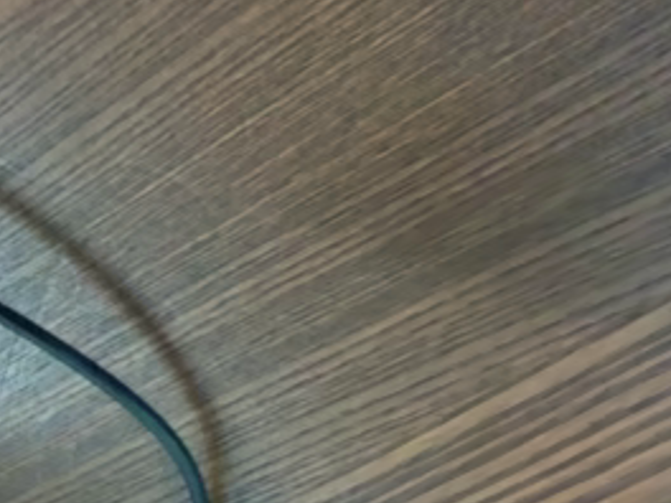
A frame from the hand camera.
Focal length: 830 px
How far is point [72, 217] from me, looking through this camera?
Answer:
About 7 inches.
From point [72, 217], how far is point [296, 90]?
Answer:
About 2 inches.
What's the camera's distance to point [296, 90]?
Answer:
About 7 inches.
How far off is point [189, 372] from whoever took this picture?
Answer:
About 7 inches.
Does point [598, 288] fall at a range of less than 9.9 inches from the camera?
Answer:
Yes.
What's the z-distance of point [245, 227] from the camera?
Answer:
About 7 inches.
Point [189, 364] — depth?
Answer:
About 7 inches.
